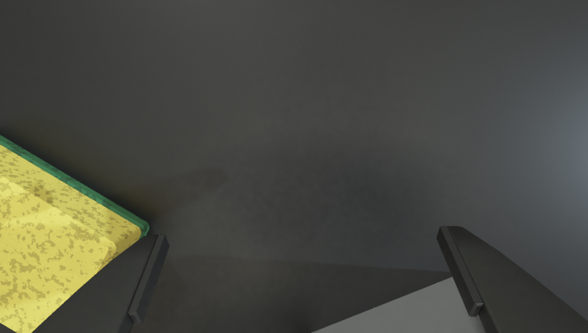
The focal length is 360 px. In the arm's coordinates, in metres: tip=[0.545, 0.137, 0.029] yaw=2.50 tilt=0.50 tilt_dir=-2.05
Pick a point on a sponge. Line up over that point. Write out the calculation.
Sponge: pixel (52, 236)
Going straight down, the gripper lands at: (312, 191)
Error right in the picture ≈ -0.098 m
Error up in the picture ≈ -0.009 m
Picture right, in the arm's axes = (cos(yaw), sin(yaw)) = (cos(2.50), sin(2.50)) = (-0.801, 0.598)
Picture up, in the arm's axes = (-sin(yaw), cos(yaw)) = (-0.598, -0.801)
Move = error right * picture right + error up * picture up = -0.098 * (-0.801, 0.598) + (-0.009) * (-0.598, -0.801) = (0.084, -0.051) m
Goal = tip + move = (0.545, 0.137) + (0.084, -0.051) = (0.629, 0.086) m
Distance to move = sqrt(0.084^2 + (-0.051)^2) = 0.098 m
Lined up before moving (within 0.02 m)? 0.098 >= 0.02, so no
